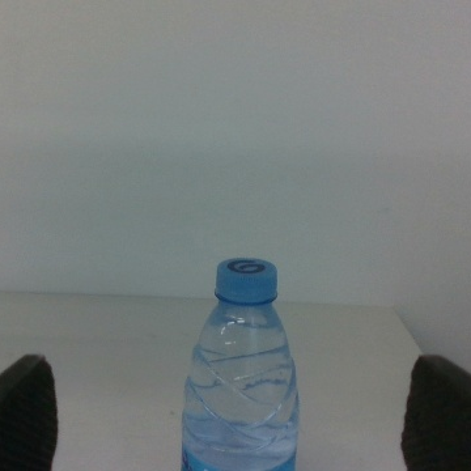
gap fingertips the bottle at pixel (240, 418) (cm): 19
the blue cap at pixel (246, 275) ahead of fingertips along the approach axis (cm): 17
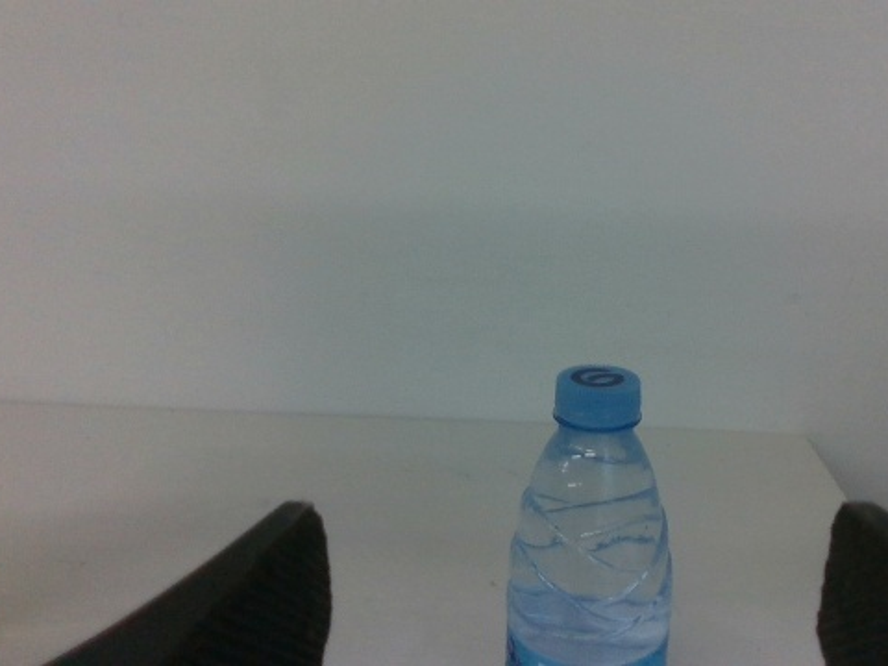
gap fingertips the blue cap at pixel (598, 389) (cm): 18
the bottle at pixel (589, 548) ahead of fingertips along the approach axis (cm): 15
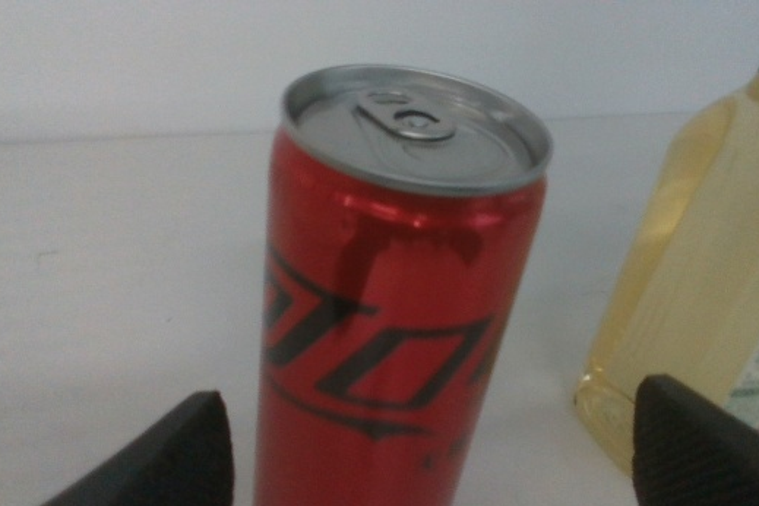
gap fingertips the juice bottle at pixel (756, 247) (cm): 13
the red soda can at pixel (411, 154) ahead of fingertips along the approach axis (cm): 5
